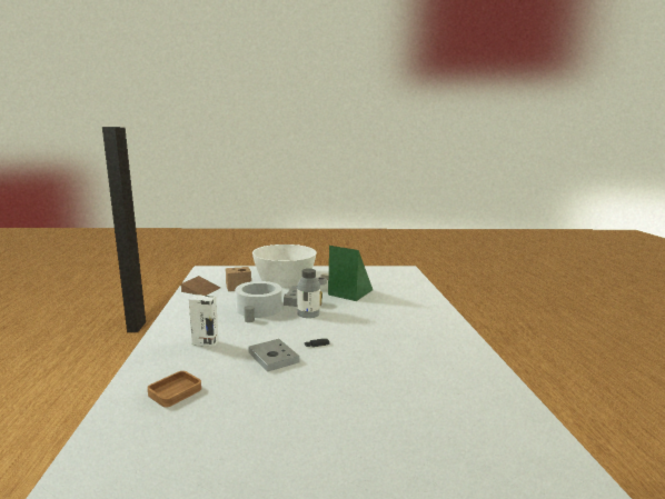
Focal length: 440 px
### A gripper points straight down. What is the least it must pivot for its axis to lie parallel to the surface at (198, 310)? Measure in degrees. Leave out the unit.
0

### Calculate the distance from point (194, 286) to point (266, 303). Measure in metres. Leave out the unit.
0.249

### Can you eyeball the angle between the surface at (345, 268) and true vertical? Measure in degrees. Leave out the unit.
0

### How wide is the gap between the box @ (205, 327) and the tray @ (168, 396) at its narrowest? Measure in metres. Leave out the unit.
0.111

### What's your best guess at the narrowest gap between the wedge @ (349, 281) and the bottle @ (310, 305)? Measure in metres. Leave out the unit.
0.101

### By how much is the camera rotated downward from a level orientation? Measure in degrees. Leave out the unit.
15

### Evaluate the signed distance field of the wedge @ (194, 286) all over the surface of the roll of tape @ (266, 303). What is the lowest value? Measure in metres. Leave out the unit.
0.106

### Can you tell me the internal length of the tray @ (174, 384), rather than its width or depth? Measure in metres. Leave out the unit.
0.062

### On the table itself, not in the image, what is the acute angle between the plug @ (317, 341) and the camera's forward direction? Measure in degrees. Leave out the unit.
68

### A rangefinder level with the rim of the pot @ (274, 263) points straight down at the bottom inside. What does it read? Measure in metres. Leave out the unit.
0.072

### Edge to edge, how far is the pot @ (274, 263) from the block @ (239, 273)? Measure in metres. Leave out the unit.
0.020

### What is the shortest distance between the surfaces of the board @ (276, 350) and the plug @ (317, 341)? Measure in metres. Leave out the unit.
0.038

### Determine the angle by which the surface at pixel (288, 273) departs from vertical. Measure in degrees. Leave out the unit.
17

